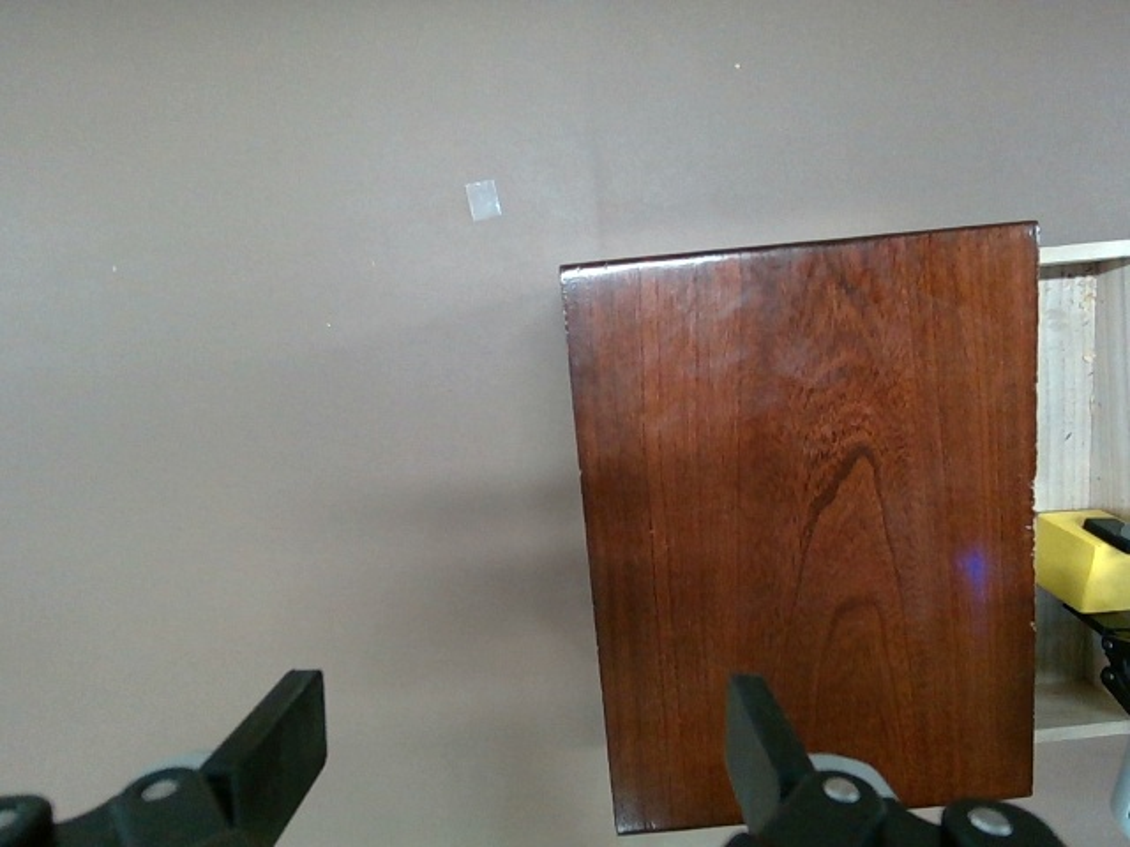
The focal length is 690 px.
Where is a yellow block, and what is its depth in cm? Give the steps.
Location: (1081, 569)
Endpoints: (1082, 510), (1082, 611)
Size in pixels = 611 − 510 = 101 px
Real size ≈ 6.9 cm
Depth = focal length × real size / size in pixels = 690 × 6.9 / 101 = 47.1 cm
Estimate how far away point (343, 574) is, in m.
0.61
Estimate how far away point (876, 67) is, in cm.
54.3
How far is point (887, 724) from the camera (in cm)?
40.5
